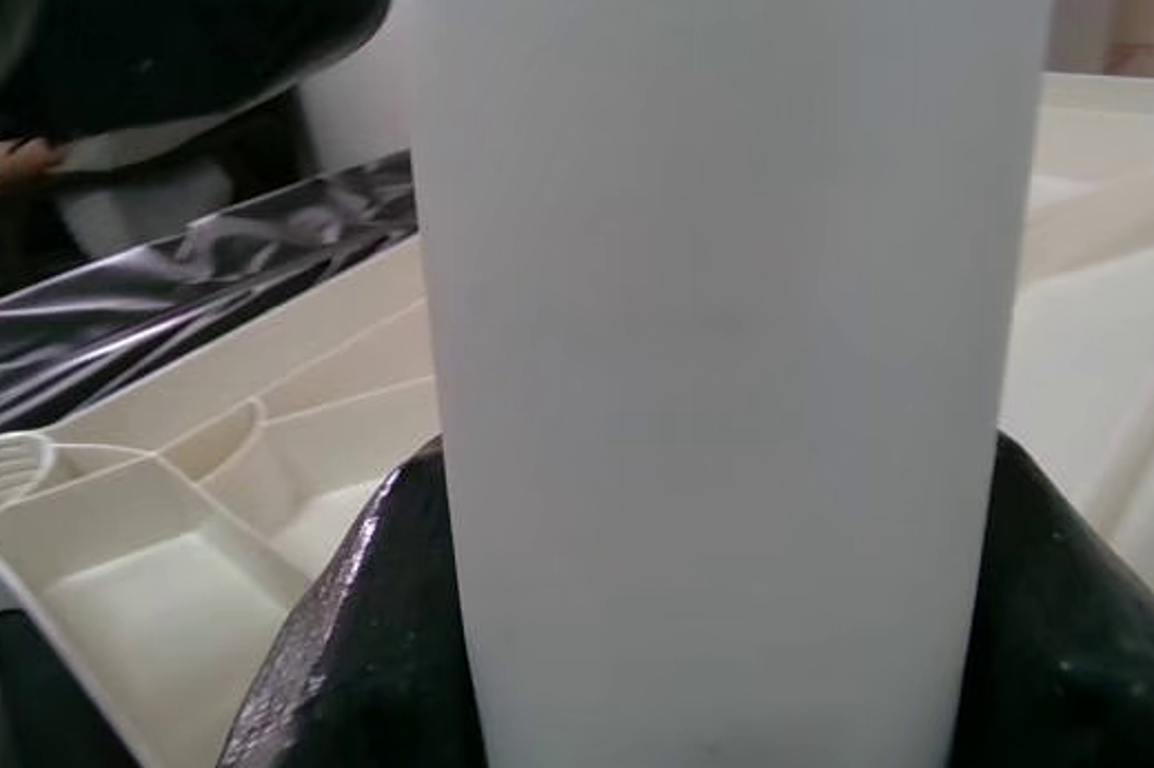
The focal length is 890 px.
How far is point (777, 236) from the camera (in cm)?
5.1
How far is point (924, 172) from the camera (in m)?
0.052
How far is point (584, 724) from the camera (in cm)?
5.7
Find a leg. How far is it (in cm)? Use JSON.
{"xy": [729, 356], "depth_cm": 5.2}
